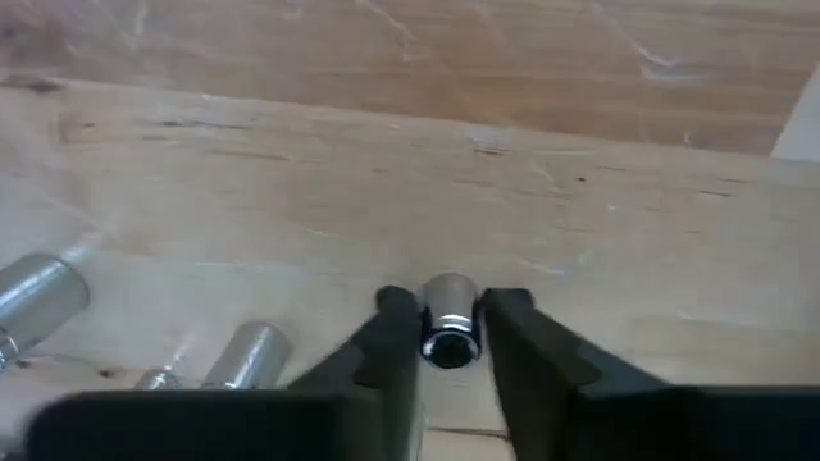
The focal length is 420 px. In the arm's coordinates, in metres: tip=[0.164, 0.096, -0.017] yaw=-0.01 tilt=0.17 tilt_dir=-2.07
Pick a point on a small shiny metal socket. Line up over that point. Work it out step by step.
Small shiny metal socket: at (449, 336)
Spot straight below the gripper: (457, 301)
Gap right in the picture ≈ -0.002 m
Gap up in the picture ≈ 0.004 m
Picture right, in the arm's axes = (cos(yaw), sin(yaw)) = (cos(-0.01), sin(-0.01)) = (1.000, -0.010)
Picture up, in the arm's axes = (-sin(yaw), cos(yaw)) = (0.010, 1.000)
Move = gap right · picture right + gap up · picture up = -0.002 · (1.000, -0.010) + 0.004 · (0.010, 1.000) = (-0.002, 0.004) m
Target = tip + move = (0.164, 0.096) + (-0.002, 0.004) = (0.162, 0.100) m
Distance to move = √((-0.002)² + 0.004²) = 0.004 m
Lined up before the move (within 0.02 m)? 0.004 < 0.02, so yes
